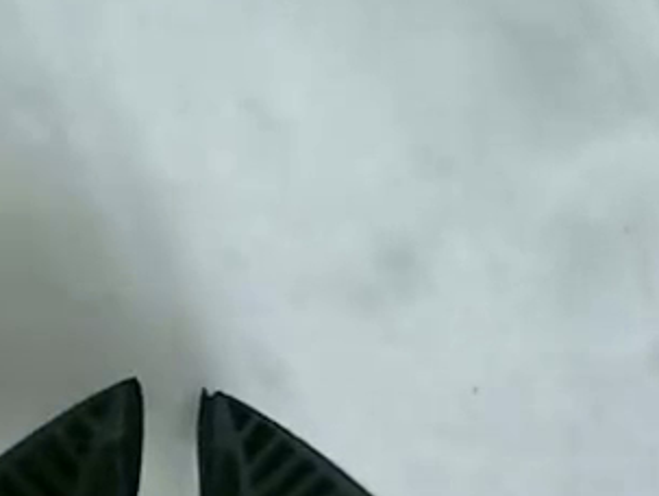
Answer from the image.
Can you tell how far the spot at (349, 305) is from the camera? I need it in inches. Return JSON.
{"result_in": 5.7}
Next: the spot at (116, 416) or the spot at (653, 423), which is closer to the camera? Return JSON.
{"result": "spot at (116, 416)"}
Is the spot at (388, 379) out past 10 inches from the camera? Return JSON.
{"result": false}
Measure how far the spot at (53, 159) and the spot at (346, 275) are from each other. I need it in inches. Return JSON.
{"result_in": 1.8}
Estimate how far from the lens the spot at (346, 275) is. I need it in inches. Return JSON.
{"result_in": 5.6}
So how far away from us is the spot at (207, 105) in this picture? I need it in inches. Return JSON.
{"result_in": 5.2}
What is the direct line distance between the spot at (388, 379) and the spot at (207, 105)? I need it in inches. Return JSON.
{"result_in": 1.9}
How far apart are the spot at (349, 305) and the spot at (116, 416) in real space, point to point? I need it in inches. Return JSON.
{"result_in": 1.5}
